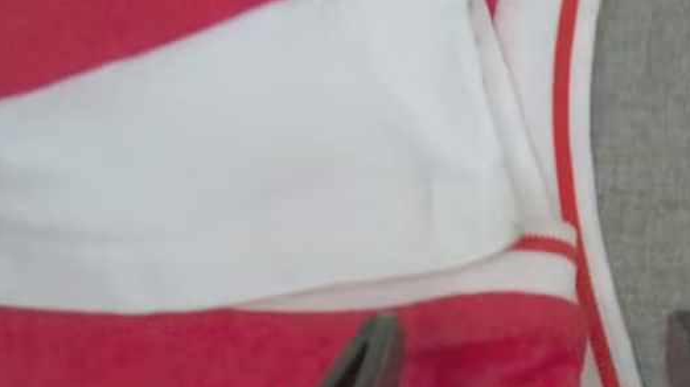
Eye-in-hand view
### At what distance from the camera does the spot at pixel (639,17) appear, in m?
approx. 0.129 m

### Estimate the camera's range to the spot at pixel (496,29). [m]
approx. 0.130 m

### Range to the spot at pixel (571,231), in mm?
approx. 120 mm

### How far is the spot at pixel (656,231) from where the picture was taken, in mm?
approx. 119 mm

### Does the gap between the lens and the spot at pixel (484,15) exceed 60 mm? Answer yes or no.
yes

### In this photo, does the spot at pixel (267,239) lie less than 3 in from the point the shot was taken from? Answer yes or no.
no

